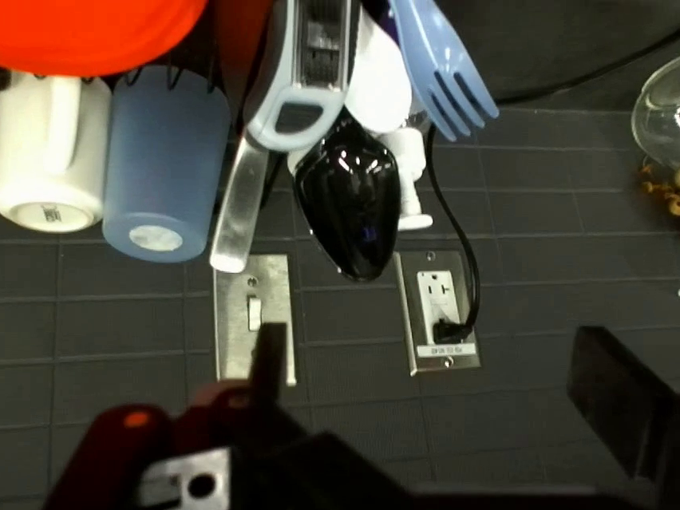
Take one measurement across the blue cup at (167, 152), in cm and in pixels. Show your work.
Physical size ≈ 13.9 cm
Endpoints: (158, 262), (174, 70)
Size in the image = sqrt((174 - 158)^2 + (262 - 70)^2) = 193 px
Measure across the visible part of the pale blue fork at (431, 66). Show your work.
Physical size ≈ 2.2 cm
Endpoints: (410, 78), (465, 48)
Size in the image = sqrt((465 - 410)^2 + (78 - 48)^2) = 63 px
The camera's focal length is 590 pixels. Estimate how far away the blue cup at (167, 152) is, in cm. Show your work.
Distance from the camera = focal length * physical size / size in the image = 590 * 13.9 / 193 = 42.5 cm
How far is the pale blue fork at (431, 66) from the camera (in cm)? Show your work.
Distance from the camera = focal length * physical size / size in the image = 590 * 2.2 / 63 = 20.6 cm
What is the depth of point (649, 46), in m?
0.515
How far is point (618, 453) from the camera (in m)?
0.138
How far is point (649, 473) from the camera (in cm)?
12.5
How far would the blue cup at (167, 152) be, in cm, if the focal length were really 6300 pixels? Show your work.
Distance from the camera = focal length * physical size / size in the image = 6300 * 13.9 / 193 = 453.7 cm
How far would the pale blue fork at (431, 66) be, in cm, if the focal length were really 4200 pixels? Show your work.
Distance from the camera = focal length * physical size / size in the image = 4200 * 2.2 / 63 = 146.7 cm
